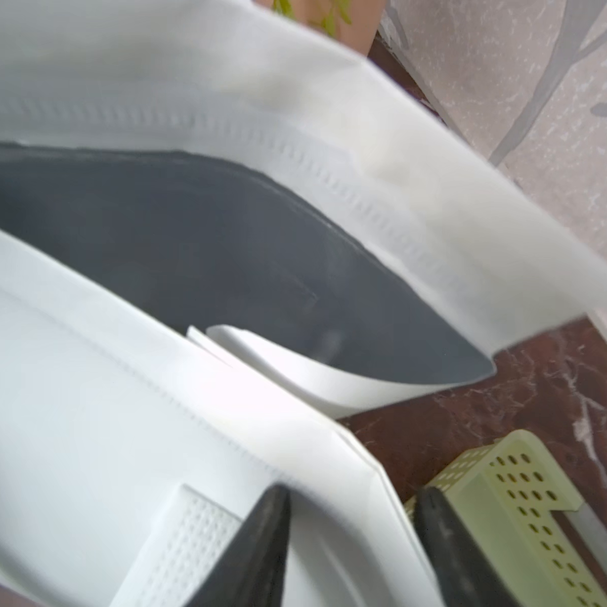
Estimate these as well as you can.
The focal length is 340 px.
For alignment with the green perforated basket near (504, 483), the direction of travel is right.
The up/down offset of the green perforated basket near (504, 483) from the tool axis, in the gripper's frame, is 0.180m down.
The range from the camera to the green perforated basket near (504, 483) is 0.304m.
